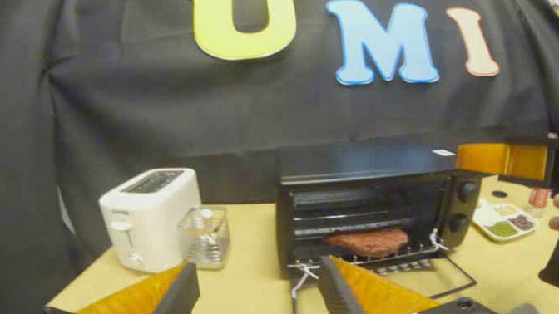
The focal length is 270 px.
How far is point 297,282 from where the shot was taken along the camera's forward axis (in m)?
0.406

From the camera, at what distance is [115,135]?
2.324 ft

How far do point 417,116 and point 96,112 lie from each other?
1027 mm

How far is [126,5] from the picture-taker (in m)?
0.645

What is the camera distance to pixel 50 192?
0.586m

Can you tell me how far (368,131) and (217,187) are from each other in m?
0.501

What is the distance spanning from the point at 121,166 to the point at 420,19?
1161 mm

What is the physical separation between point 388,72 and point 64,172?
3.745 ft

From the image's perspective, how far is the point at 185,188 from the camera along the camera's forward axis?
1.680 ft

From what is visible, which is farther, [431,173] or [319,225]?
[319,225]

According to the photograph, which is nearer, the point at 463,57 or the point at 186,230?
the point at 186,230

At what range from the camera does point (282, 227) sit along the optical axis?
1.306 feet

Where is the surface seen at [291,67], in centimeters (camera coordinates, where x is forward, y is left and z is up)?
(72.8, -4.0, 29.2)

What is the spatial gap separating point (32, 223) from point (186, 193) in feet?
1.765

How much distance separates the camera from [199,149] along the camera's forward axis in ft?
2.466

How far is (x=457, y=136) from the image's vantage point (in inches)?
30.60

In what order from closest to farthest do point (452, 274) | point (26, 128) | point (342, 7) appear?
point (452, 274), point (26, 128), point (342, 7)

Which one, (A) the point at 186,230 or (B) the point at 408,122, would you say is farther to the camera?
(B) the point at 408,122

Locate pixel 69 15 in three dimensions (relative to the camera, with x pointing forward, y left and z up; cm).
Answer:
(58.0, 72.2, 56.2)

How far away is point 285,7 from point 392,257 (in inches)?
30.92

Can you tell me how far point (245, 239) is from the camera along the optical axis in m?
0.574

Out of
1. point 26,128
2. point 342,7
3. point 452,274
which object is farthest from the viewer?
point 342,7

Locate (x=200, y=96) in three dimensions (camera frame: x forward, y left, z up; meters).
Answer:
(0.720, 0.226, 0.196)
